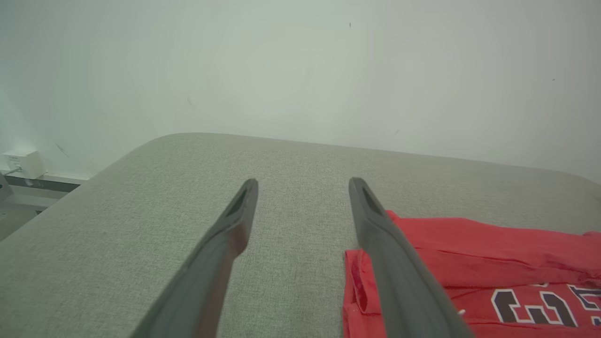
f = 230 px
Find the distance between the point at (220, 18) and the camera. Answer in m. 0.514
depth from camera for the point at (261, 128)
Answer in m. 0.643
the point at (340, 308) vs the point at (159, 177), which is further away point at (159, 177)
camera distance: the point at (209, 253) less than the point at (153, 246)? yes
Please tell me the depth of the point at (88, 28) as seen from the camera. Answer in m. 0.516
Tell me how far it is between the point at (261, 128) and the point at (209, 253). Answer in m. 0.603
